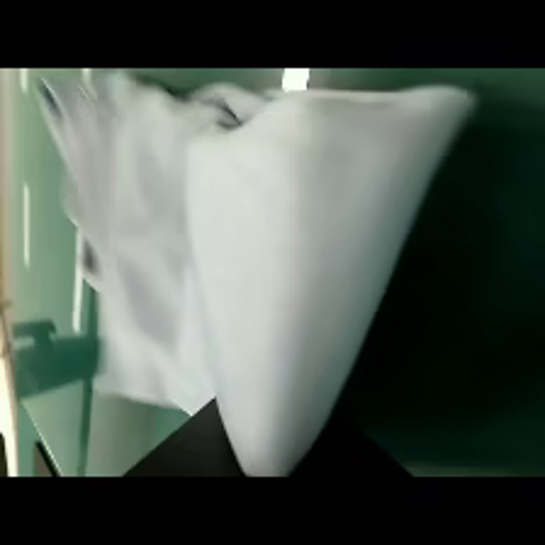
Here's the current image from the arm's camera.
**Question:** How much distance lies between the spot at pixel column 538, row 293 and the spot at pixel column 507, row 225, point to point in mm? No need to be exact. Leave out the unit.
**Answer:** 16

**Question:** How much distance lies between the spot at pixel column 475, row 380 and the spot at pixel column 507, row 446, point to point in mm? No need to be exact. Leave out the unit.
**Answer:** 16

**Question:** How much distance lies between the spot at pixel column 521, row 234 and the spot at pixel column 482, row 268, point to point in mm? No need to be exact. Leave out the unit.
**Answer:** 12

